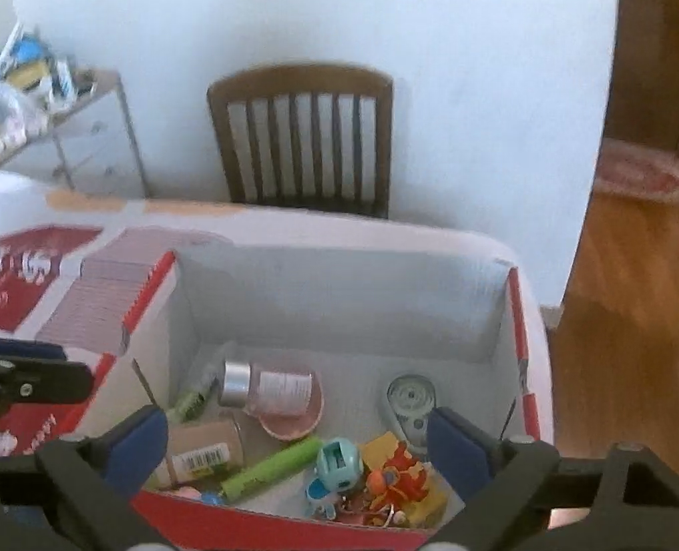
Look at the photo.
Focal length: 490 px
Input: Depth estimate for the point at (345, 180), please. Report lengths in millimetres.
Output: 1299 mm
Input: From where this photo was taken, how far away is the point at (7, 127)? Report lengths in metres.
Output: 0.906 m
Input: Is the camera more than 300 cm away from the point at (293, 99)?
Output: No
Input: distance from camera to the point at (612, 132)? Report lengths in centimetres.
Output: 246.1 cm
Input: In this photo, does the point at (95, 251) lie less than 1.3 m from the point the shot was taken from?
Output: Yes
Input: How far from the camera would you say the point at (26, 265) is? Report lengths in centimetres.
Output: 56.7 cm
